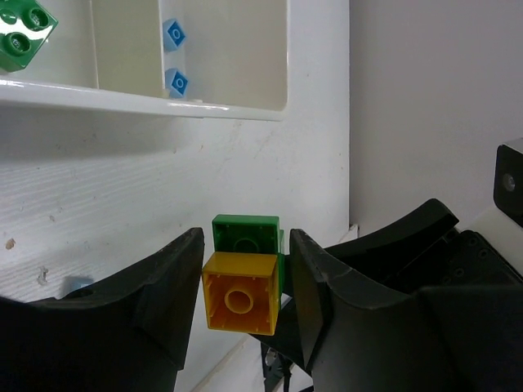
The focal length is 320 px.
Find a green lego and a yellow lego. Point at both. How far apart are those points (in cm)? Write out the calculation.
Green lego: at (26, 24), depth ≈ 14.9 cm
Yellow lego: at (240, 281), depth ≈ 14.1 cm
Gap across the image ≈ 15.6 cm
Depth gap = 14.9 - 14.1 = 0.8 cm
Total distance = √(gap across the image² + depth gap²) = √(15.6² + 0.8²) = 15.6 cm
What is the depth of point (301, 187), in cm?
46.8
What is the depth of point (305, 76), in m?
0.443
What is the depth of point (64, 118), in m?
0.191
